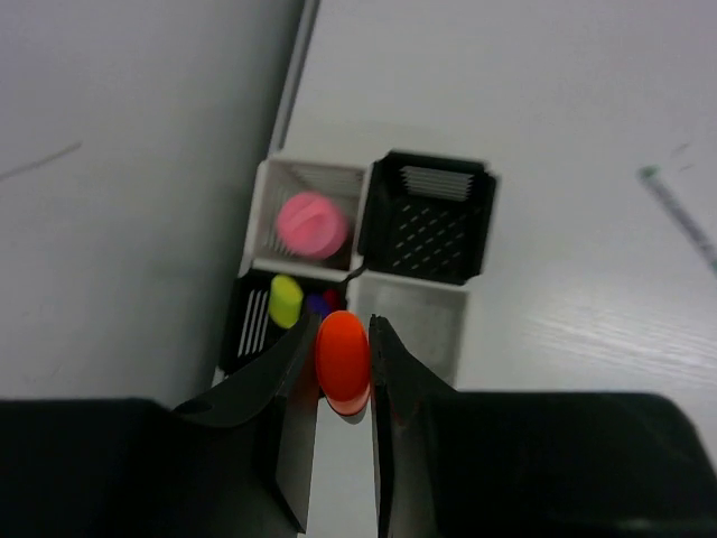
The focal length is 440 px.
what's the gap in depth from the spot at <376, 221> to the spot at <346, 492>
No need to be exact.
=> approx. 60 millimetres
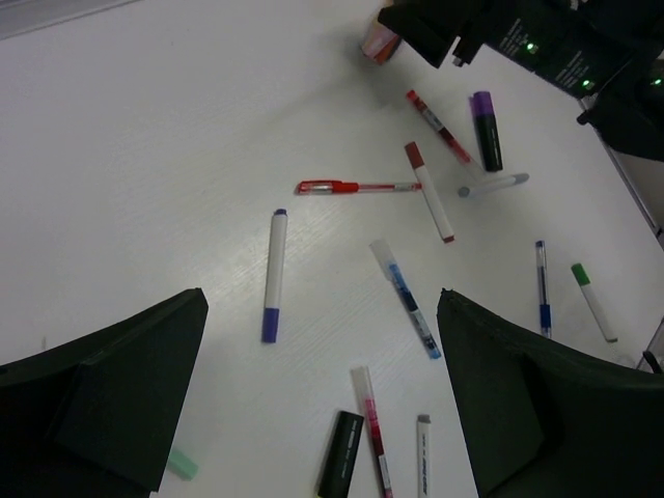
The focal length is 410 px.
what's the gap in depth from the spot at <72, 457> to the spot at <183, 224>
No need to be exact.
=> approx. 269 millimetres
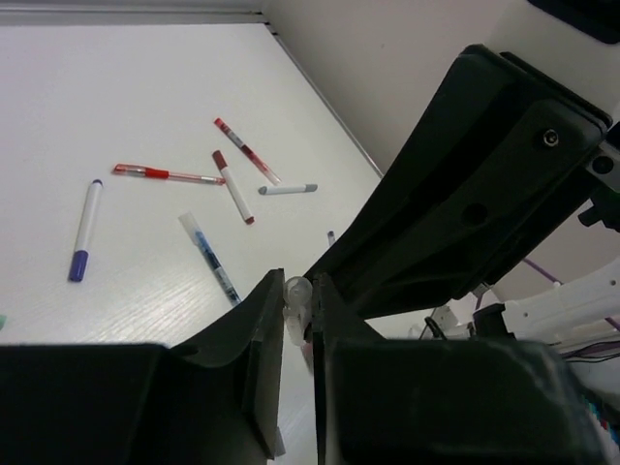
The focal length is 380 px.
what's the gap in depth from the spot at <245, 401> to the spot at <497, 69>
No need to be exact.
=> approx. 68 millimetres
